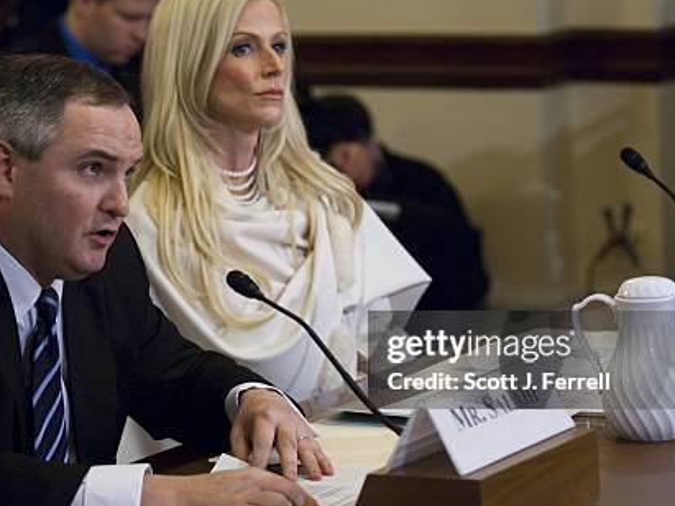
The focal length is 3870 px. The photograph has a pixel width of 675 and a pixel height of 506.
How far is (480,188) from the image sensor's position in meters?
13.8

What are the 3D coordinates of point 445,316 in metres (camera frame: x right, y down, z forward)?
(0.14, 0.08, 4.98)

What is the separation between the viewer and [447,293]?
12343 millimetres

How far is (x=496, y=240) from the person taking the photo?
45.4ft

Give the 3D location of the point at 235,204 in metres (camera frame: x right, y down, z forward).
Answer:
(-0.19, -0.09, 7.27)

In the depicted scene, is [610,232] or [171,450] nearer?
[171,450]

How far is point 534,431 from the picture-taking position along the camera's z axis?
4.43m

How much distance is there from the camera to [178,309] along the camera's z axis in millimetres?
6915

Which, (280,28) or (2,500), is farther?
(280,28)

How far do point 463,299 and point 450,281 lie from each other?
120 millimetres

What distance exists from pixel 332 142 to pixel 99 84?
6565 millimetres

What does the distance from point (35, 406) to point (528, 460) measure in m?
1.15

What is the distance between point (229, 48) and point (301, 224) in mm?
364

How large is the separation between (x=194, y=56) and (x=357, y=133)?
4608mm

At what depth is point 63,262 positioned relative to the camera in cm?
520

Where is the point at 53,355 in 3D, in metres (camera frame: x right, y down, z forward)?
(-0.39, 0.14, 5.35)

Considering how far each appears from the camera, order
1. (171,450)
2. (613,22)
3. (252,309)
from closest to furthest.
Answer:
(171,450), (252,309), (613,22)

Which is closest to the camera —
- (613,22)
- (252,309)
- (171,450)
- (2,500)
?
(2,500)

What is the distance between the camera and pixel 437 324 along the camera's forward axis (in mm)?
4975

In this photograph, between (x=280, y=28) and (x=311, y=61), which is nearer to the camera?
(x=280, y=28)

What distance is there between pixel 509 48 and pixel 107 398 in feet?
26.7

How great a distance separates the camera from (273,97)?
739 centimetres

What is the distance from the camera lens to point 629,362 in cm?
506
